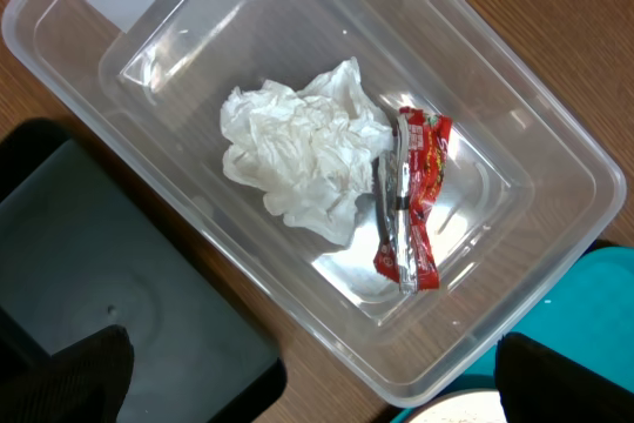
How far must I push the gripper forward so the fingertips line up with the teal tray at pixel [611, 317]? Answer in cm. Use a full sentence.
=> Along the gripper's pointing direction, the teal tray lies ahead of the fingertips by 18.1 cm.
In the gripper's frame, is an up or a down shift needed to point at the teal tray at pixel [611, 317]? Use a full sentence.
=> For pointing at the teal tray at pixel [611, 317], the required vertical shift in the gripper frame is down.
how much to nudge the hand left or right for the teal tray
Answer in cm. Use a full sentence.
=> For the fingers to line up with the teal tray, the hand should shift 25.3 cm to the right.
